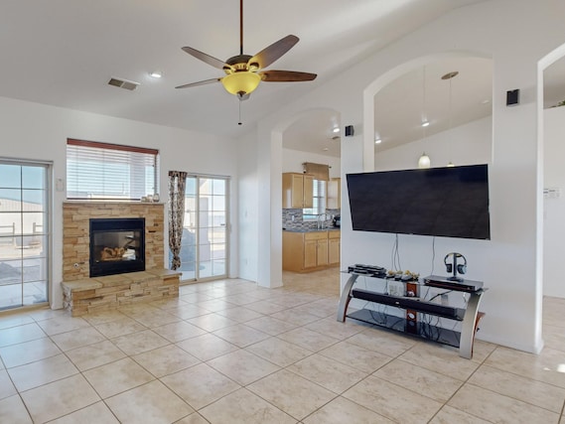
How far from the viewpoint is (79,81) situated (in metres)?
4.17

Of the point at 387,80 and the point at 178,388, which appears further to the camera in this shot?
the point at 387,80

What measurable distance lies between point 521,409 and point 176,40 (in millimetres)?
4467

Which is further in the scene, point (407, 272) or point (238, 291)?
point (238, 291)

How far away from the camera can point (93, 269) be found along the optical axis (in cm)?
518

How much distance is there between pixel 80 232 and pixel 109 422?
11.4 ft

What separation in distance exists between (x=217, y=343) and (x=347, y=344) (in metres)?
1.38

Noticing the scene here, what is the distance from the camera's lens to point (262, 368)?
3000 millimetres

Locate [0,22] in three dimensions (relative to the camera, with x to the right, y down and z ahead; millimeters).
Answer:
(-2517, -1696, 3058)

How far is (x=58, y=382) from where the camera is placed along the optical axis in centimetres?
281

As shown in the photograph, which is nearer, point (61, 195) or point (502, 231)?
point (502, 231)

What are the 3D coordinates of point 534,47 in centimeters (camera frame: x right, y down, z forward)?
(254, -166, 325)

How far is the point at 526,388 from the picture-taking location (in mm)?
2606

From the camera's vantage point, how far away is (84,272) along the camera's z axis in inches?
200

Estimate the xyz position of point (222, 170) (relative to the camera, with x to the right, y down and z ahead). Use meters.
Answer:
(-1.18, -0.83, 6.66)

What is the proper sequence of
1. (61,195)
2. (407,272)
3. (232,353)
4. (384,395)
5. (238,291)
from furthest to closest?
(238,291), (61,195), (407,272), (232,353), (384,395)

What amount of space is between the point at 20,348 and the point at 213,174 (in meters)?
3.95

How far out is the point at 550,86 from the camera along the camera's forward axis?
5.53 metres

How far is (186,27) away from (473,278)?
404 centimetres

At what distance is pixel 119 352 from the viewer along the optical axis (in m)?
3.38

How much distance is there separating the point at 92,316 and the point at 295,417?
3397mm

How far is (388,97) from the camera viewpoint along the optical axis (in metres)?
5.78

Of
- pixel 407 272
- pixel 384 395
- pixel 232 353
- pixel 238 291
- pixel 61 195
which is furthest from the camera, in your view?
pixel 238 291
